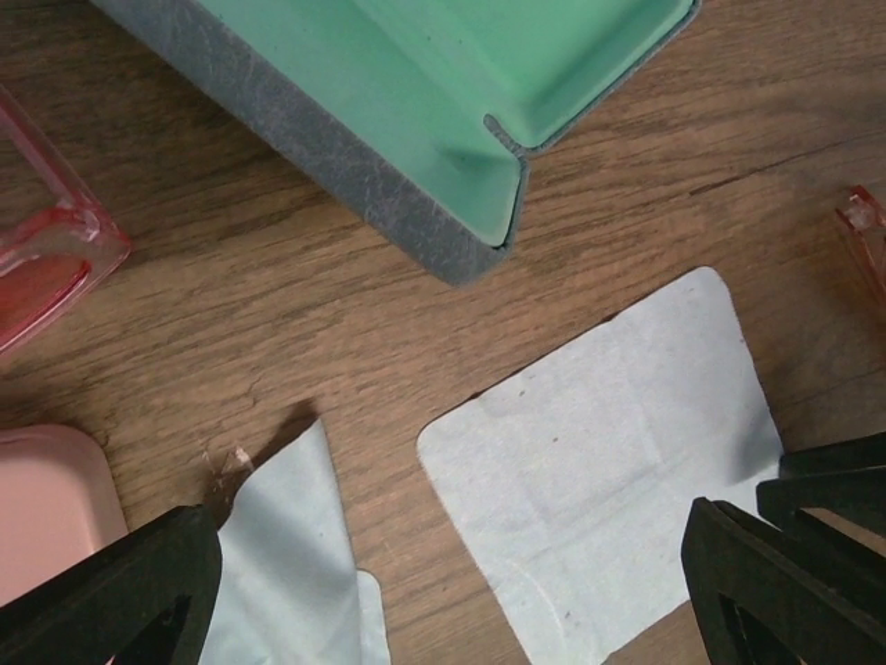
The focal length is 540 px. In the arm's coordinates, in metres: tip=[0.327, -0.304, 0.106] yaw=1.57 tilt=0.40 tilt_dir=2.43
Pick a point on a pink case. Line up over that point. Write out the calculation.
Pink case: at (42, 500)
Going straight down, the gripper lands at: (376, 402)
Offset right in the image ≈ -0.091 m
Offset up in the image ≈ -0.011 m
Image right, in the arm's axes = (cos(yaw), sin(yaw)) = (cos(1.57), sin(1.57)) = (0.001, 1.000)
Image up, in the arm's axes = (-sin(yaw), cos(yaw)) = (-1.000, 0.001)
Move = offset right × image right + offset up × image up = -0.091 × (0.001, 1.000) + (-0.011) × (-1.000, 0.001) = (0.011, -0.091) m
Target = tip + move = (0.327, -0.304) + (0.011, -0.091) = (0.338, -0.395) m
Distance to move = √(0.011² + (-0.091)²) = 0.092 m
Lined up before the move (within 0.02 m)? 0.092 ≥ 0.02, so no
